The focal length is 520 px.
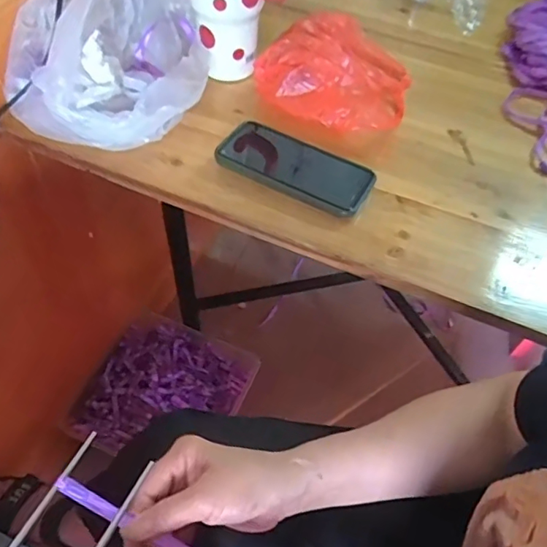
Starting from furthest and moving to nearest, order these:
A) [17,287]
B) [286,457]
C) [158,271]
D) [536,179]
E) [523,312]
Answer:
[158,271], [17,287], [536,179], [523,312], [286,457]

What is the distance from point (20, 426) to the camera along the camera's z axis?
924 millimetres

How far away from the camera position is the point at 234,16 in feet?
1.968

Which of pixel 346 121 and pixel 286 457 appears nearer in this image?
pixel 286 457

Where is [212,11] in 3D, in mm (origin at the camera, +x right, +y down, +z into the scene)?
(-68, -291, 596)

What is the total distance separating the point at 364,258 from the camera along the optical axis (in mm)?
508

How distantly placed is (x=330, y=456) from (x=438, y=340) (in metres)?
0.733

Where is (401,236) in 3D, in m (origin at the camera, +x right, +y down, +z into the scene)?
(0.128, -0.036, 0.525)

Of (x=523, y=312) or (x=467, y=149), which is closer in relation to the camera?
(x=523, y=312)

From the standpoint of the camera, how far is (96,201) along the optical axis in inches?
33.01

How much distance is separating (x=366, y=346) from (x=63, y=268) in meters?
0.727

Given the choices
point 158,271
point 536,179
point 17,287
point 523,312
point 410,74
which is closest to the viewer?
point 523,312

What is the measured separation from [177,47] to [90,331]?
0.566 meters

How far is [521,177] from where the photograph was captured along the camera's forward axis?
0.586 meters

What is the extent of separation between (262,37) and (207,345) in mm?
622

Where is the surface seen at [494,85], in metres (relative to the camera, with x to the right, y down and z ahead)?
(0.291, -0.248, 0.694)

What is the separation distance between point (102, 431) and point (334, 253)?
0.708m

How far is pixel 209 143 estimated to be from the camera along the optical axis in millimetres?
594

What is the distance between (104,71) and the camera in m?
0.583

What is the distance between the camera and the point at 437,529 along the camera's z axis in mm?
480

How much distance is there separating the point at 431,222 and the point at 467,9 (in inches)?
16.50

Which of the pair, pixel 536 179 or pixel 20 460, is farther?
pixel 20 460

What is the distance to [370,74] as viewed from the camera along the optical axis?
629 millimetres
